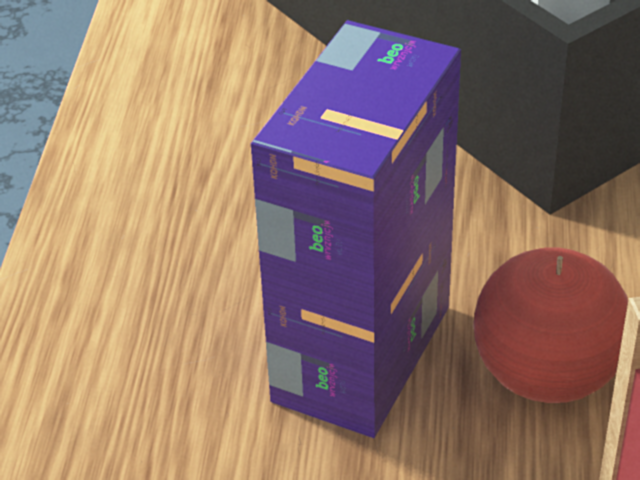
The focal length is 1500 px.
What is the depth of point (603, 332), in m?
0.710
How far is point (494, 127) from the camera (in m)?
0.862
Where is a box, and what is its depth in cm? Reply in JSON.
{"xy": [357, 223], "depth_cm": 64.4}
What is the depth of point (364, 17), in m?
0.925
